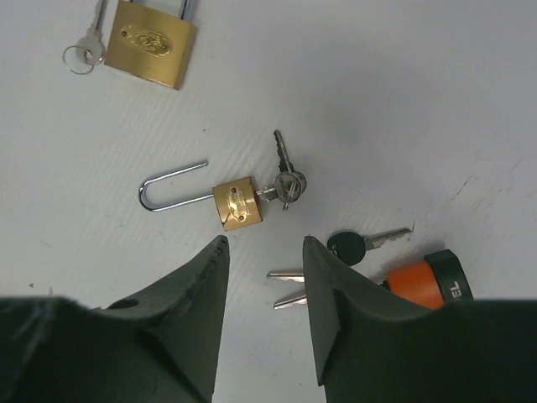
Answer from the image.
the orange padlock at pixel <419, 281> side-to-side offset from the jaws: right: 9.1 cm
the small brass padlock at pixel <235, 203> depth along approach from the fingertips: 5.0 cm
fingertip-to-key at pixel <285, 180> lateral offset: right: 1.1 cm
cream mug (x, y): not visible
